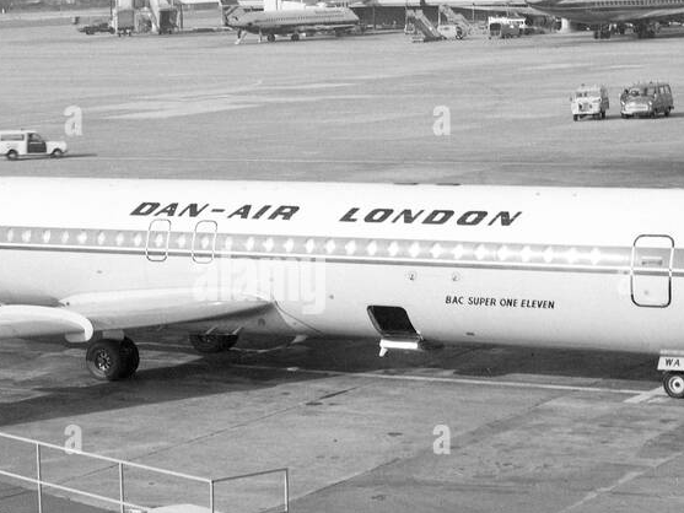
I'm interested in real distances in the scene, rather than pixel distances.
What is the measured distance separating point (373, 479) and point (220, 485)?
244cm

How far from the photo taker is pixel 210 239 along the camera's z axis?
35283 millimetres

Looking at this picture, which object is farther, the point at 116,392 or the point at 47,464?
the point at 116,392

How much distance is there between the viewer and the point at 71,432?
31.3m

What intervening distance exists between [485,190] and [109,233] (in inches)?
299

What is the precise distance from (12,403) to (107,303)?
2.78 metres

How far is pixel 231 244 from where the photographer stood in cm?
3505

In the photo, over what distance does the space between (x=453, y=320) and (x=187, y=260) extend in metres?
5.60

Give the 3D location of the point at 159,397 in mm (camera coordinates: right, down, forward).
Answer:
(-3412, 2620, 33985)

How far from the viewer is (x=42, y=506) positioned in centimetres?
1816

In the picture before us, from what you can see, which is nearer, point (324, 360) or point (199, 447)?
point (199, 447)

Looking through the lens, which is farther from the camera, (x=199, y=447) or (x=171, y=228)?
(x=171, y=228)

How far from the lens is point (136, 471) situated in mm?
28155

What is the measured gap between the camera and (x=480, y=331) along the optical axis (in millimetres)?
33056

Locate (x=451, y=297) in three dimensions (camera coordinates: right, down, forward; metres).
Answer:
(1.95, 0.74, 32.93)

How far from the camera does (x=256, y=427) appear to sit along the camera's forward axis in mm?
31303

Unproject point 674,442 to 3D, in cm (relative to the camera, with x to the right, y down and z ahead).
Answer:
(536, 301, 2972)

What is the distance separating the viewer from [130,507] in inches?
704

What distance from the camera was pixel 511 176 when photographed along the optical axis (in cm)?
6421

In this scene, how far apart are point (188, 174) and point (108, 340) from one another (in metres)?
33.4

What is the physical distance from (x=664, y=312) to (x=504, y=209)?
3.63 meters
